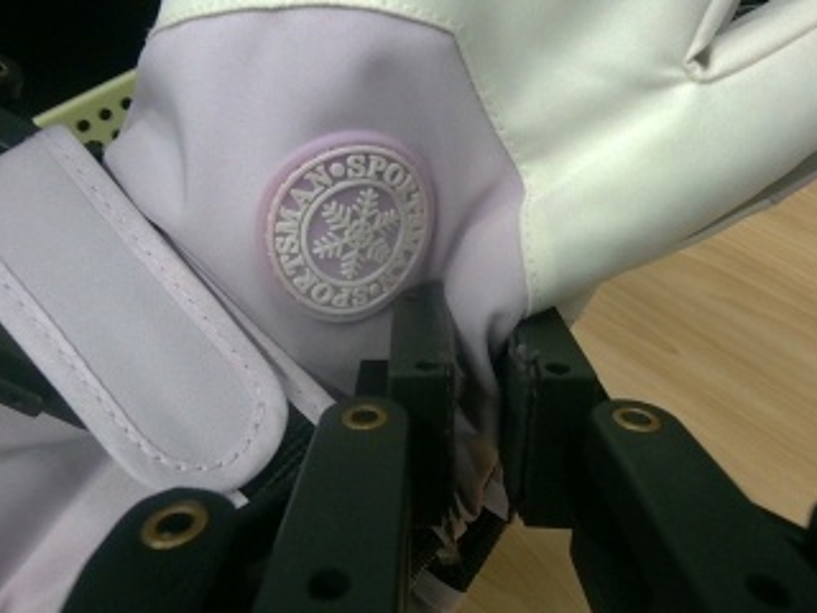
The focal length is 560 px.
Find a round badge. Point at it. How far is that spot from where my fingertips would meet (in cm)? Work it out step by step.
Where the fingertips would meet: at (456, 338), depth ≈ 11.2 cm
Round badge: at (348, 231), depth ≈ 8.4 cm
Forward = object depth - fingertip depth = 8.4 - 11.2 = -2.8 cm
Right of the fingertips ≈ -1.9 cm
Down from the fingertips ≈ -1.8 cm
Distance = sqrt(forward^2 + right^2 + down^2) = sqrt((-2.8)^2 + (-1.9)^2 + (-1.8)^2) = 3.8 cm
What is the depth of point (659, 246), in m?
0.091
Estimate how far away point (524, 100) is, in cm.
8.3
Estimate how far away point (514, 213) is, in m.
0.087
